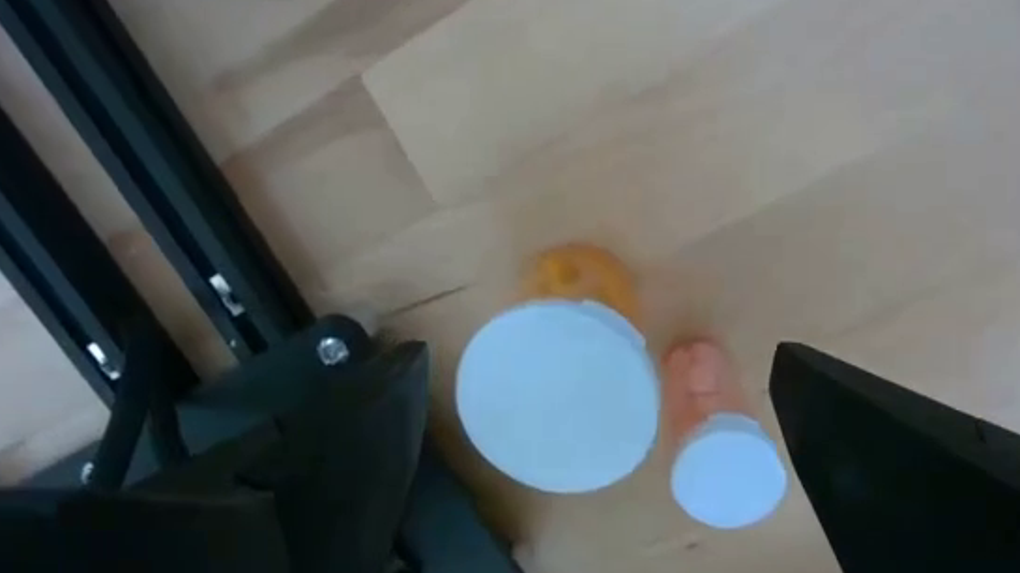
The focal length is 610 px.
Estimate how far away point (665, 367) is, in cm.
19.7
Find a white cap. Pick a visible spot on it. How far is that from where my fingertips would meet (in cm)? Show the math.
Where the fingertips would meet: pixel (598, 379), depth ≈ 11.0 cm
White cap: pixel (556, 396), depth ≈ 13.3 cm
Ahead = object depth - fingertip depth = 13.3 - 11.0 = 2.3 cm
Right of the fingertips ≈ -0.7 cm
Down from the fingertips ≈ 0.8 cm
Straight-line distance = sqrt(ahead^2 + right^2 + down^2) = sqrt(2.3^2 + (-0.7)^2 + 0.8^2) = 2.5 cm
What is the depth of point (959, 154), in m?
0.17
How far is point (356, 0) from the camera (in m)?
0.18
